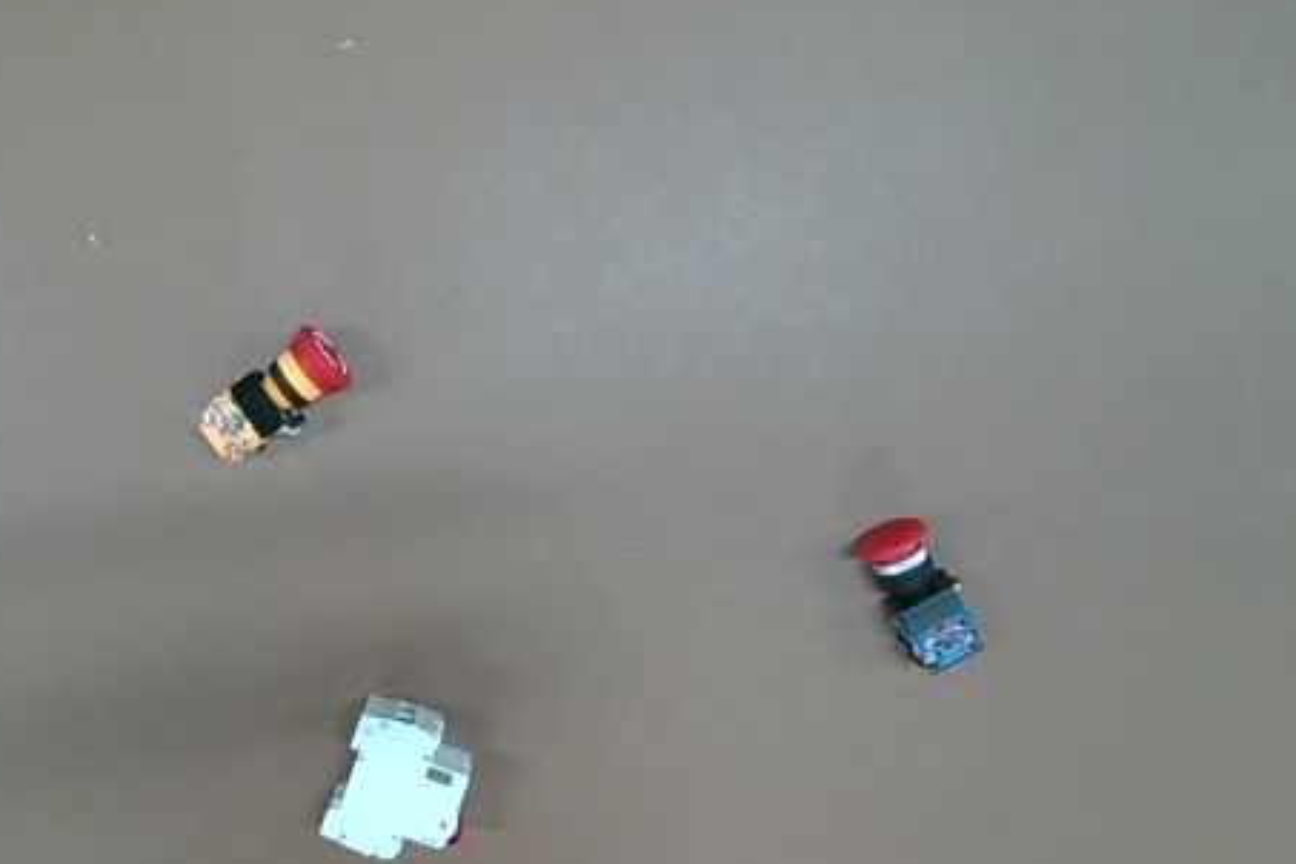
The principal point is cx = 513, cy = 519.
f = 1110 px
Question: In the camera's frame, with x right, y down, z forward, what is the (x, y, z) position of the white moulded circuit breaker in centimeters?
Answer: -5.9, 14.5, 58.7

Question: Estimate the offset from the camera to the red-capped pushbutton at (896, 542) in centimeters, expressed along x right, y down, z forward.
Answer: 19.8, 1.2, 57.0

